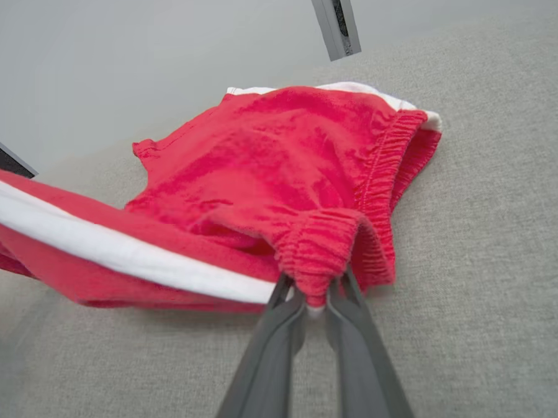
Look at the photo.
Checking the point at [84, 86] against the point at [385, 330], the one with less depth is the point at [385, 330].
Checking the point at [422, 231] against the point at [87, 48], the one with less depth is the point at [422, 231].
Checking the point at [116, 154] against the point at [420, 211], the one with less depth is the point at [420, 211].
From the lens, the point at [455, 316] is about 12.4 cm away.
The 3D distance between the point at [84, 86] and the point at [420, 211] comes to 89.4 cm.
